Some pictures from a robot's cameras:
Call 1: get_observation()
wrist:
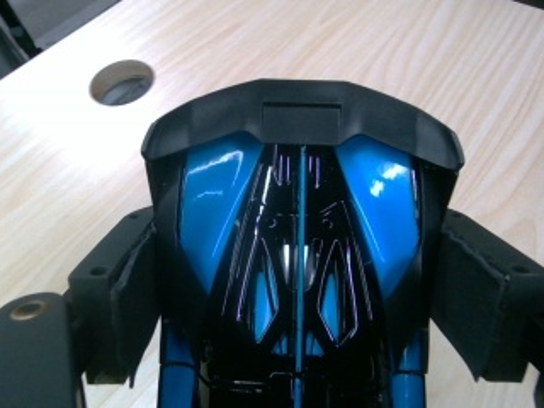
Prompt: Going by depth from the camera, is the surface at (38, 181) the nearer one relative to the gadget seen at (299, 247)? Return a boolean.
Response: False

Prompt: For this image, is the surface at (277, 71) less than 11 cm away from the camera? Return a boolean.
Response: False

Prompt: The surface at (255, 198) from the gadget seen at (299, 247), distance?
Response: ~1.4 cm

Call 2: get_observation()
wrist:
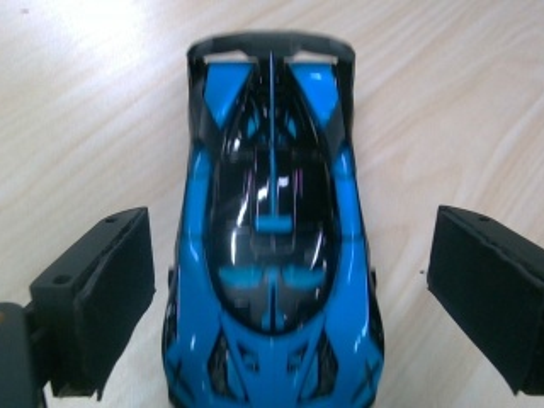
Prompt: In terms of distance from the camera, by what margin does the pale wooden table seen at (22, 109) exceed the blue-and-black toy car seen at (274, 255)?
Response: My estimate is 5.8 cm.

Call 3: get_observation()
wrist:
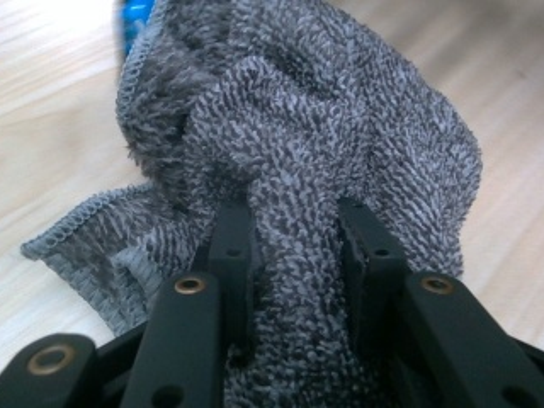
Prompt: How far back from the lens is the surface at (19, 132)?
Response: About 13.1 cm from the camera.

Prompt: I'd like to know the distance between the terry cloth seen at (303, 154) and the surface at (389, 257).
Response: 3.4 cm

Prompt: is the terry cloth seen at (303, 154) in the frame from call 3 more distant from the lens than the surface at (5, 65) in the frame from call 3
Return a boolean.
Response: False

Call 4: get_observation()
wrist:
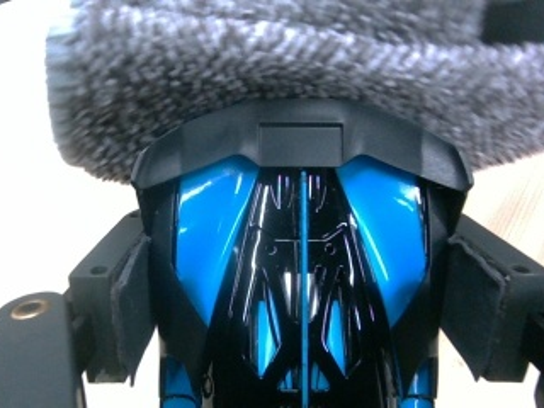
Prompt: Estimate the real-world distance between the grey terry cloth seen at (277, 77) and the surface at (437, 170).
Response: Roughly 3.8 cm in a straight line.

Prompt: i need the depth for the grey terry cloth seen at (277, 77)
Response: That's 7.3 cm.

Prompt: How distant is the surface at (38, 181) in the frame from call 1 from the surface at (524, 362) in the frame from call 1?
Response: It comes to 25.7 cm.

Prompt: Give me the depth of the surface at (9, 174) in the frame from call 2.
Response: Its depth is about 15.6 cm.

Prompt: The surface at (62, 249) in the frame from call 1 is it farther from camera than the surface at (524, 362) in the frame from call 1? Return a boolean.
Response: True

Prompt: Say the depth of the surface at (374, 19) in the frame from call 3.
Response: Maybe 18.2 cm.

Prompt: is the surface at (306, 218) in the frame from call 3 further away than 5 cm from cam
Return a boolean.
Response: True

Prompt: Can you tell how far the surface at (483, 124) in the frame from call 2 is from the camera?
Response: About 18.0 cm from the camera.

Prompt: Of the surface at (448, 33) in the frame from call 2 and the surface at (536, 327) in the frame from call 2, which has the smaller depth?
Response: Pretty sure it's the surface at (536, 327) in the frame from call 2.

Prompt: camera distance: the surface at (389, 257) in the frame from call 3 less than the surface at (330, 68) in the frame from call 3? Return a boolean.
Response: True

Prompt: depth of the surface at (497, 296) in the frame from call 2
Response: About 7.1 cm.

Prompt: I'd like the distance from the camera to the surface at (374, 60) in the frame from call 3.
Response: The surface at (374, 60) in the frame from call 3 sits about 11.3 cm away.

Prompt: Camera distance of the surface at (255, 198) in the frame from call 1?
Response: I'd say 7.9 cm.

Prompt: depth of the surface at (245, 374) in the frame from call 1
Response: 7.8 cm.

